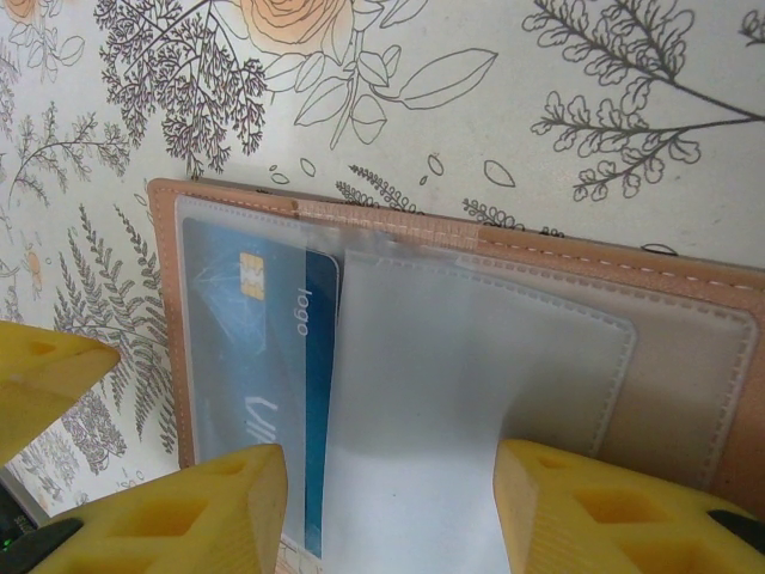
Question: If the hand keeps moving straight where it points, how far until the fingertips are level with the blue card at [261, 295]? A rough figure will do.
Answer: 4 centimeters

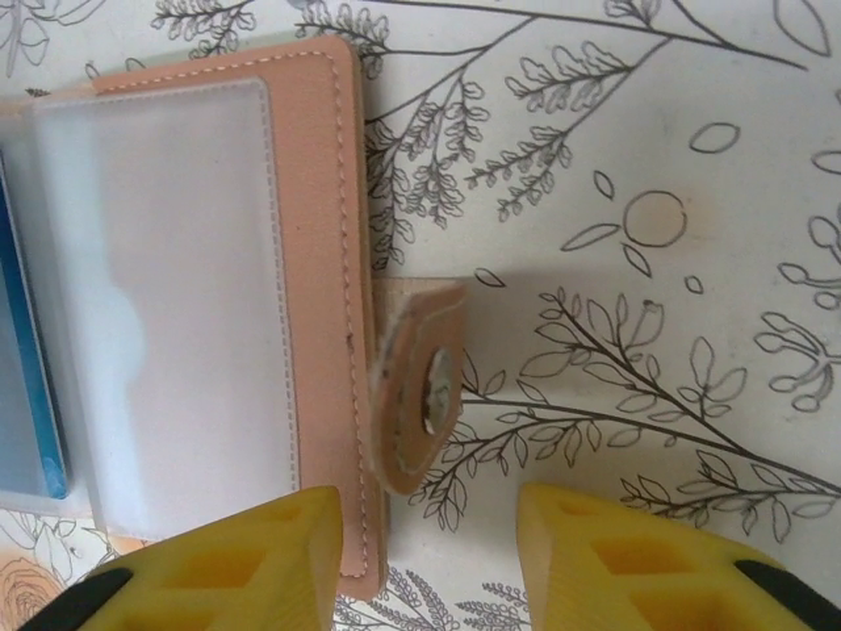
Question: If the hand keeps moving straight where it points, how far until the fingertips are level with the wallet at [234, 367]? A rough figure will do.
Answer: 2 centimeters

